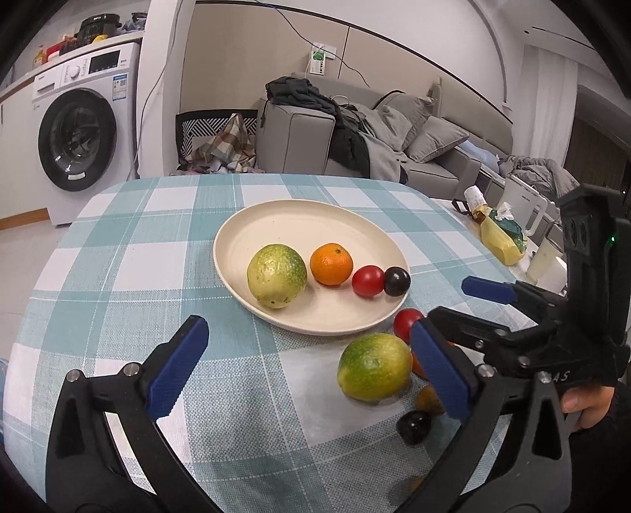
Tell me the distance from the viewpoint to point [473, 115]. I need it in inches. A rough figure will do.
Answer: 70 inches
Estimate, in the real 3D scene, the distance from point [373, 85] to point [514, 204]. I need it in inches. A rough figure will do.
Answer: 54 inches
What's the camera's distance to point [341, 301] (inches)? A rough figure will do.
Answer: 9 inches
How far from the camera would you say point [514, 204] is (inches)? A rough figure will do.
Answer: 24 inches
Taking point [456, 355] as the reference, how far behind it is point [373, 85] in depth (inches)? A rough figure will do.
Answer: 55 inches
